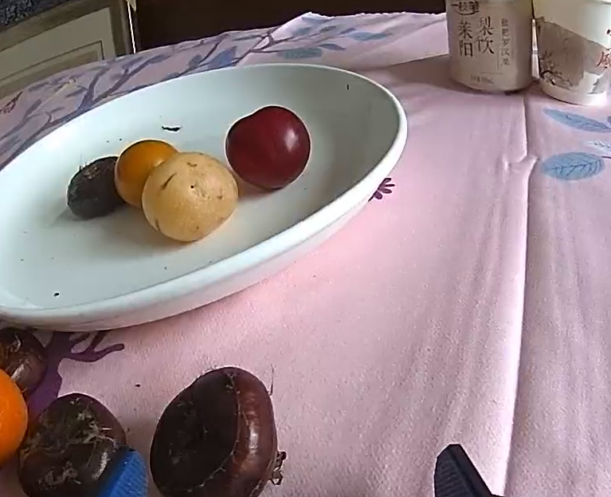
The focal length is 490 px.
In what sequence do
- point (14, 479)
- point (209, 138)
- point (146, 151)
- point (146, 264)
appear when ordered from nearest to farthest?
1. point (14, 479)
2. point (146, 264)
3. point (146, 151)
4. point (209, 138)

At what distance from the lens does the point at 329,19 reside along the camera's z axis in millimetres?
549

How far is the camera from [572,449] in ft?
0.40

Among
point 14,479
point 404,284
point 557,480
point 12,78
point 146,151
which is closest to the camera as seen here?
point 557,480

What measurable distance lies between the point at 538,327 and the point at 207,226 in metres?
0.14

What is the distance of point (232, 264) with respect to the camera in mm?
159

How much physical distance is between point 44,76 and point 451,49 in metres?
1.22

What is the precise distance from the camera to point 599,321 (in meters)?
0.16

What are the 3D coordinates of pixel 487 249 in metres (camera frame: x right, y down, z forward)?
(0.077, -0.001, 0.200)

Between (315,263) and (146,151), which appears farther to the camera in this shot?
(146,151)

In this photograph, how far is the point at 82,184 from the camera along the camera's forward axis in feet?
0.83

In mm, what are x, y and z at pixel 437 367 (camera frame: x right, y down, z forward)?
(45, 39, 157)

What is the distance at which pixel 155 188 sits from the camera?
0.698ft

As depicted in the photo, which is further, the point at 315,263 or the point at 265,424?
the point at 315,263

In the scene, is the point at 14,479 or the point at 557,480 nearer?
the point at 557,480

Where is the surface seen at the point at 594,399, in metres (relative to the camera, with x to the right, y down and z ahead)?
(0.094, 0.045, 0.134)

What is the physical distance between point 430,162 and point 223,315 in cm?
14.2

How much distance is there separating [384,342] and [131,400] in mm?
96

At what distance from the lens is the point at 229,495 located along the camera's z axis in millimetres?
113

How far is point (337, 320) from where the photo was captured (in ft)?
0.60

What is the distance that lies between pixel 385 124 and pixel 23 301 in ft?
0.64

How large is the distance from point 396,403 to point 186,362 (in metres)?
0.08

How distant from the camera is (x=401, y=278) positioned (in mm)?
195
